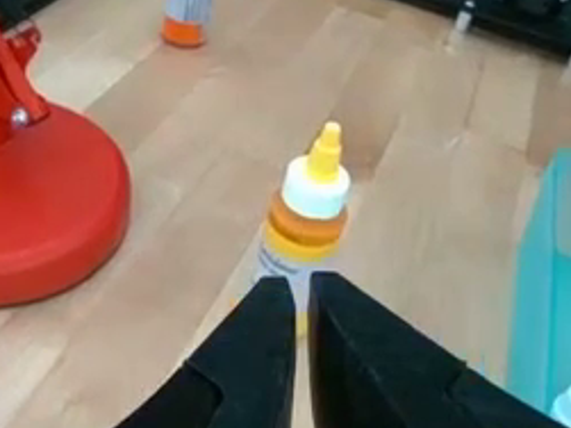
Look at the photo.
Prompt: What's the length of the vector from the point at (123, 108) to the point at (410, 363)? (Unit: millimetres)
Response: 436 mm

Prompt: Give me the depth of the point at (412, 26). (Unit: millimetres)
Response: 673 mm

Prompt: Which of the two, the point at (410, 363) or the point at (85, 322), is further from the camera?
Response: the point at (85, 322)

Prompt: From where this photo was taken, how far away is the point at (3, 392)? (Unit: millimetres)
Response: 310 mm

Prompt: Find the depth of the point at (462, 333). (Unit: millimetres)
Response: 396 mm

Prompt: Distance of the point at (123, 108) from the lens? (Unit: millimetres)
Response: 486 mm

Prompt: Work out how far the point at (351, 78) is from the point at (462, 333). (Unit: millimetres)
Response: 252 mm

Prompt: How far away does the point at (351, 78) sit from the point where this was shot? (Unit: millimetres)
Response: 578 mm

